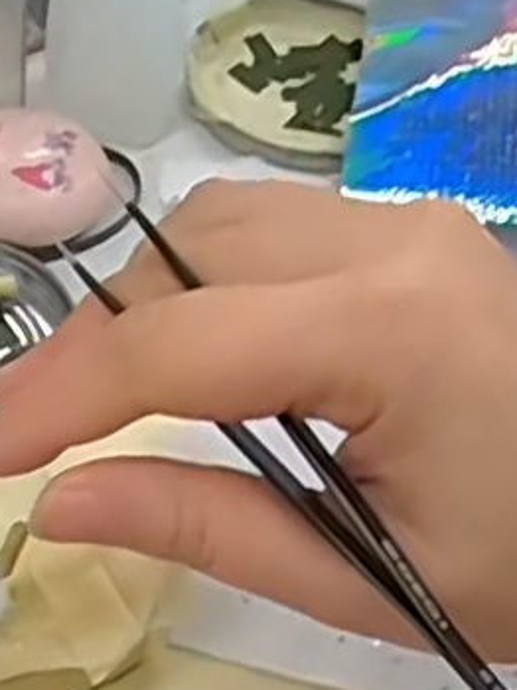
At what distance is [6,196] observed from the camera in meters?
0.341

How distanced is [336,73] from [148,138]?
0.245 ft

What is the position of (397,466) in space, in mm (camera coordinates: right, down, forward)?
(23, 20, 194)

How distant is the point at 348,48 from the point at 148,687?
0.816 ft

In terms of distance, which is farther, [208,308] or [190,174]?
[190,174]

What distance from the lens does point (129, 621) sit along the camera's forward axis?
24.9 centimetres

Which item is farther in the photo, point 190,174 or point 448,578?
point 190,174

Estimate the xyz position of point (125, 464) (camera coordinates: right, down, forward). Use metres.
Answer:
(-0.023, 0.020, 0.200)

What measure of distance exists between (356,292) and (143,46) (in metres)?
0.210

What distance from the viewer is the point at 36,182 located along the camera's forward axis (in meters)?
0.343

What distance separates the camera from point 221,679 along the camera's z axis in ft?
0.918

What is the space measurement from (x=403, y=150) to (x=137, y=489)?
21.5 cm

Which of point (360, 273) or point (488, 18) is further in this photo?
point (488, 18)

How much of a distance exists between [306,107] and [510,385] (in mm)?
242

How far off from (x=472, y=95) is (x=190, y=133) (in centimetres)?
9.0

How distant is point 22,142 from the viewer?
350 mm

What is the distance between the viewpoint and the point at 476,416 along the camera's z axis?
0.186 meters

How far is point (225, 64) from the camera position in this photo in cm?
42.3

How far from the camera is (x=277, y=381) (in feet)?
0.621

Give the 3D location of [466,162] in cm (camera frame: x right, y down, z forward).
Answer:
(6.3, -5.5, 38.0)

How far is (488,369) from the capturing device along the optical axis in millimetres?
188
